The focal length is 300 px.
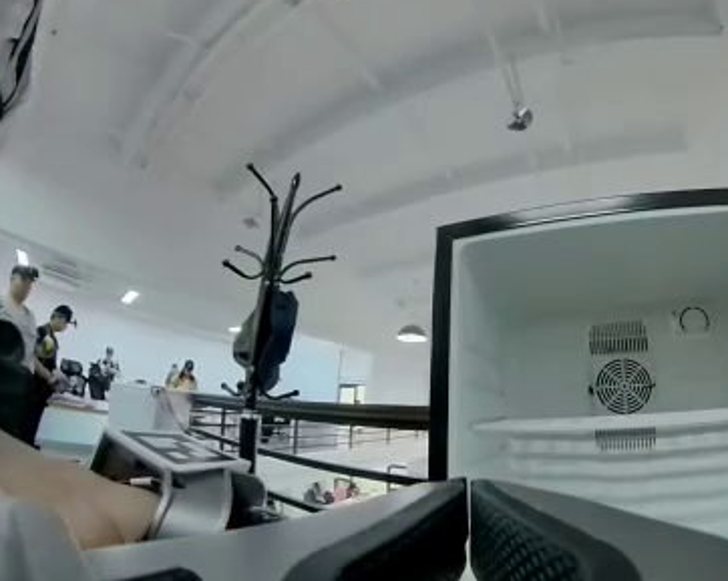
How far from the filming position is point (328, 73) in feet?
10.767

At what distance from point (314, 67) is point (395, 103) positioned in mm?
1002

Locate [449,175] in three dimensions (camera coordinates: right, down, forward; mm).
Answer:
(1149, -1679, 4190)

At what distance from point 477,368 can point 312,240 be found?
596.1 cm

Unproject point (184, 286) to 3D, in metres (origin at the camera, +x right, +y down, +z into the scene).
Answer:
(-4.037, -0.157, 6.870)

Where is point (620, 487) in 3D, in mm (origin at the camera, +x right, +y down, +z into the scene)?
(360, 294, 282)

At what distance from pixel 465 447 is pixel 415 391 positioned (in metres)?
6.085

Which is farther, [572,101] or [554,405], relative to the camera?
[572,101]

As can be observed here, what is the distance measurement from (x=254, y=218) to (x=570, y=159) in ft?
16.947

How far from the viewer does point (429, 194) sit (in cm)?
457.5

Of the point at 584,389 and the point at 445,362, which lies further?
the point at 584,389

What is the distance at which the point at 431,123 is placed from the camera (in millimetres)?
3556

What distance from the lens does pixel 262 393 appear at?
100.2 centimetres

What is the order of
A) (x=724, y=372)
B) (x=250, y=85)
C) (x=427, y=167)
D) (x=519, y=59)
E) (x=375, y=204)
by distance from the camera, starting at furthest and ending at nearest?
(x=375, y=204) → (x=427, y=167) → (x=250, y=85) → (x=519, y=59) → (x=724, y=372)

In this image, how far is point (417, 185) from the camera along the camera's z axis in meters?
4.507

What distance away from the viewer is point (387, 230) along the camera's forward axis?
5502mm

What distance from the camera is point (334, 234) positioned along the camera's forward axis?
19.213 ft

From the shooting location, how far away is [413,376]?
6199 mm

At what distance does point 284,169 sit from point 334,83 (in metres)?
1.638

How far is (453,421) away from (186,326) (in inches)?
291.23

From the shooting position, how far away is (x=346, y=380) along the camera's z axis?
656.7 cm

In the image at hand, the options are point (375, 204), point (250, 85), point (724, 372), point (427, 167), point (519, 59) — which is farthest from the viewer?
point (375, 204)
